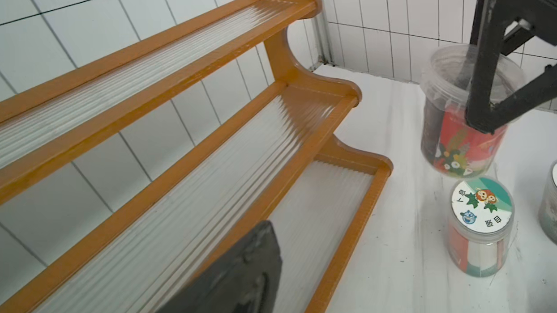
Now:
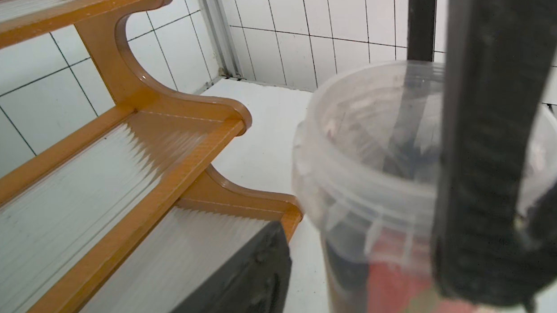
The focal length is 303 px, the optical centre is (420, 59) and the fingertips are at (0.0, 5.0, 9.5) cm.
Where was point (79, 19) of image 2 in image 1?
[281, 27]
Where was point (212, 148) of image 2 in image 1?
[339, 115]
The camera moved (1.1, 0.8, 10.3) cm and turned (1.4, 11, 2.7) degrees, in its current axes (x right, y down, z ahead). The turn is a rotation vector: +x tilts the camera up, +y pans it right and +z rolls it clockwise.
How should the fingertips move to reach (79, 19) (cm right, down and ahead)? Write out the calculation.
In image 1: (281, 27)
Lens distortion: small
Without the rotation = (281, 27) rotated by (-1.4, -11, -2.7) degrees = (202, 40)
Disparity in x = 202 - 79 = 123 px
Pixels from centre = 202 - 420 = -218 px
Depth = (focal length × move right - pixels from centre × move ahead) / disparity = (303 × 1.1 - (-218) × 10.3) / 123 = (333.3 - (-2245.4)) / 123 = 2578.7 / 123 = 21.0 cm
Right of the camera ≈ -23.8 cm
Down from the camera ≈ -2.7 cm
From the fingertips = (right, down, depth) - fingertips = (-23.8, -2.7, 21.0) - (0.0, 5.0, 9.5) = (-23.8, -7.7, 11.5) cm
Between the fingers? no
